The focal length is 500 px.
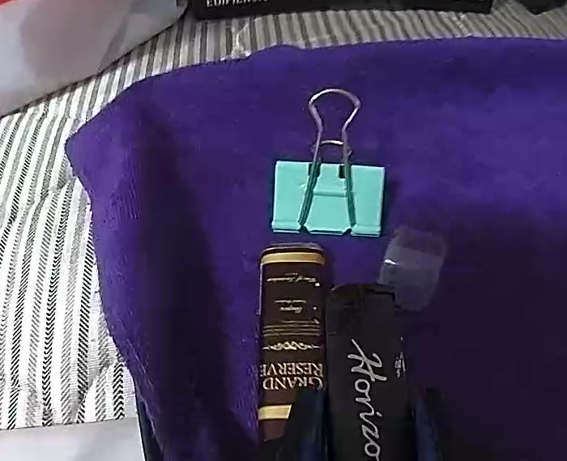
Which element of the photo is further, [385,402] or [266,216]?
[266,216]

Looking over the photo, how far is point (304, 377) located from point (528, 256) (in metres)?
0.104

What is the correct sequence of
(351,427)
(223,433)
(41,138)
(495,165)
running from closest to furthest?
(351,427) < (223,433) < (495,165) < (41,138)

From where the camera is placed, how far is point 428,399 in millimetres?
103

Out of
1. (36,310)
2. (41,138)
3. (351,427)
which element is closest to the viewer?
(351,427)

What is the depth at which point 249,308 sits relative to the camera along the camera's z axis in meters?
0.174

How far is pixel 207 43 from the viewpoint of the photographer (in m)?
0.292

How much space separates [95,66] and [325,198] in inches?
6.86

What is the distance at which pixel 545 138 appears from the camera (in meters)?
0.224

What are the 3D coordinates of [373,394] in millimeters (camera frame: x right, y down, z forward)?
(21, 39, 112)

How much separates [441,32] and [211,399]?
0.270 metres

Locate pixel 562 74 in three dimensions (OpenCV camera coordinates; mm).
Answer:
(148, -90, 232)

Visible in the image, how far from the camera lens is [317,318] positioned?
15.9cm

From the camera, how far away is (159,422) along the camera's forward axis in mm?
121

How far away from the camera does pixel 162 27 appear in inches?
11.65

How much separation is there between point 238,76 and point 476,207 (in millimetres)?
117

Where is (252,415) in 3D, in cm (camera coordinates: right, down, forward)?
(-1.1, 5.8, 15.0)

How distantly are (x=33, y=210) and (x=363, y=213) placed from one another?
154mm

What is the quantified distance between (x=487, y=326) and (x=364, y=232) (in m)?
0.058

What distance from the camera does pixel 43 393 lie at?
16.4 centimetres

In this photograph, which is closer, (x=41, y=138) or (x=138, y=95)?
(x=138, y=95)

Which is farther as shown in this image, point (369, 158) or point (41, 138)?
point (41, 138)

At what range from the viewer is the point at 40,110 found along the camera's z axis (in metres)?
0.265
